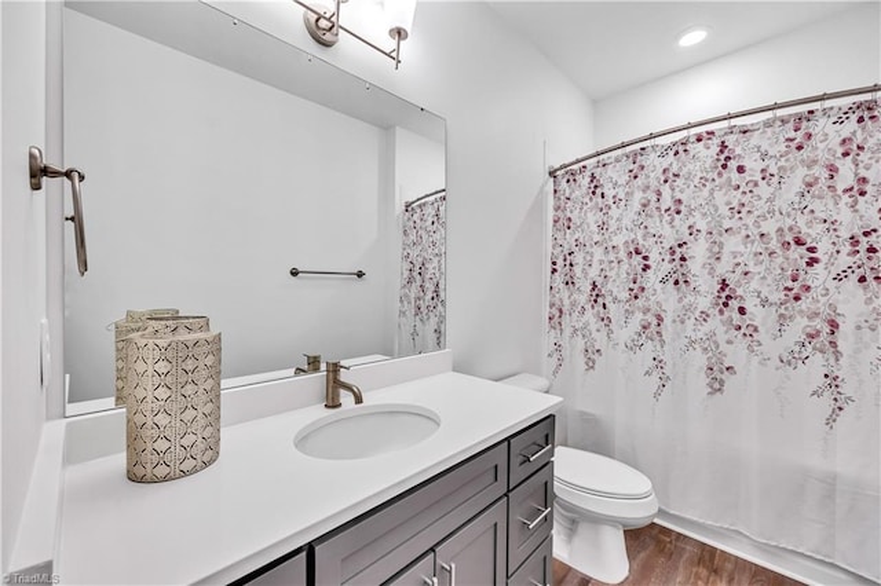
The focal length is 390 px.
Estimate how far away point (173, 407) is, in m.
0.712
